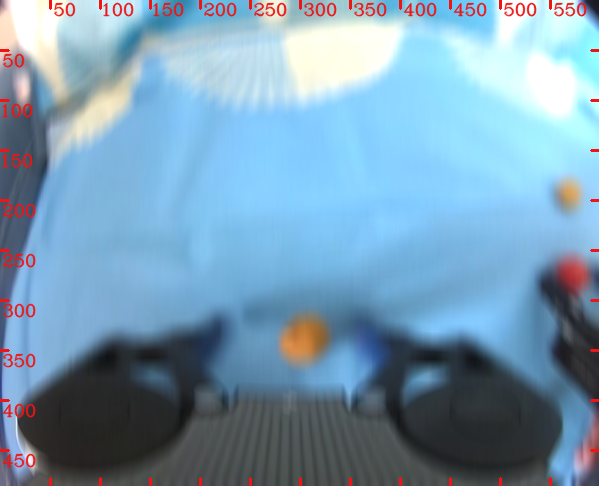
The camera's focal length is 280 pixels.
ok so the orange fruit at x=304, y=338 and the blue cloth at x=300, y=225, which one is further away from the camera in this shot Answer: the blue cloth
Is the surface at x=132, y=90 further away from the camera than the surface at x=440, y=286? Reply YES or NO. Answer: YES
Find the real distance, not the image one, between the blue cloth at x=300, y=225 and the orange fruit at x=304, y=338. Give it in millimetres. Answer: about 71 mm
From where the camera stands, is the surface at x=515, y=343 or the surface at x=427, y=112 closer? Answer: the surface at x=515, y=343
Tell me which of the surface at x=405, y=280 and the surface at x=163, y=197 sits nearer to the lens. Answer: the surface at x=405, y=280
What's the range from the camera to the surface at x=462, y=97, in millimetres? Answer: about 191 mm
